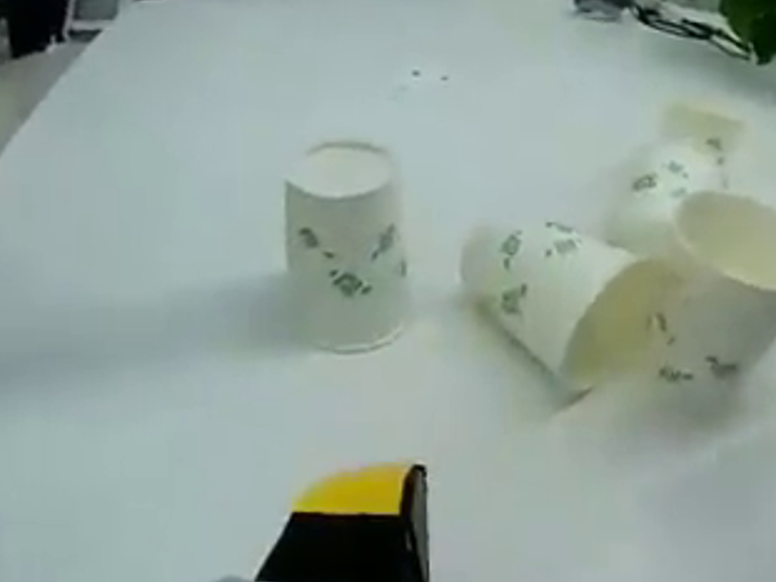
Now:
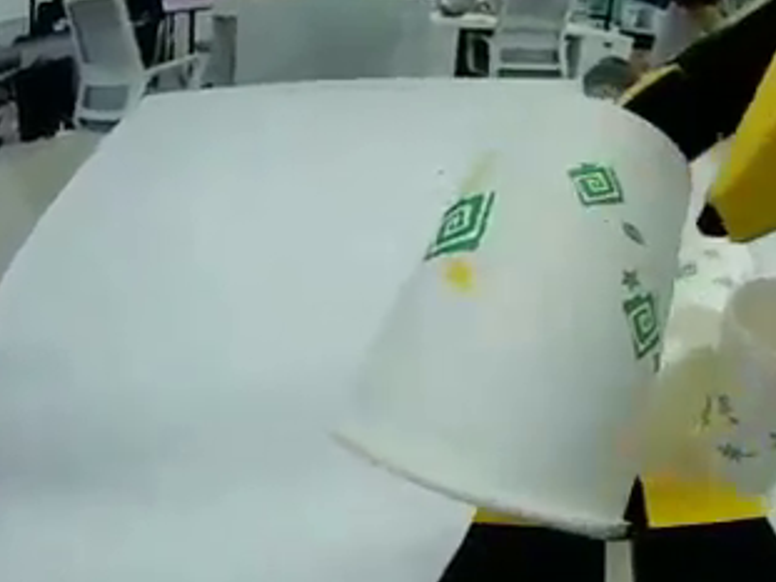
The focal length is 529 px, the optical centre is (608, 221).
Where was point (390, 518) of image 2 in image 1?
[327, 414]
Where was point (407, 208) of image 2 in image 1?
[381, 109]
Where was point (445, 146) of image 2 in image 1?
[427, 49]
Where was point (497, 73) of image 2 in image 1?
out of view
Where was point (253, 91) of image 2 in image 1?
out of view
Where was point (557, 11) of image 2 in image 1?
out of view
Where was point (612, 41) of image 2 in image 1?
out of view
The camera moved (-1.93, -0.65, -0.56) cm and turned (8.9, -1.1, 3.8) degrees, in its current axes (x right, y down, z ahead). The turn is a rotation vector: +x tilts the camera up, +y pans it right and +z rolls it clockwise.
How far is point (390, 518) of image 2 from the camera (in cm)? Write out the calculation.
Match in image 1: (327, 414)
Lens distortion: too large to triangulate
Depth by eye ≈ 19.5 cm
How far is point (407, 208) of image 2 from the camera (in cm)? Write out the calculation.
Match in image 1: (381, 109)
Lens distortion: too large to triangulate
Depth by eye ≈ 48.2 cm
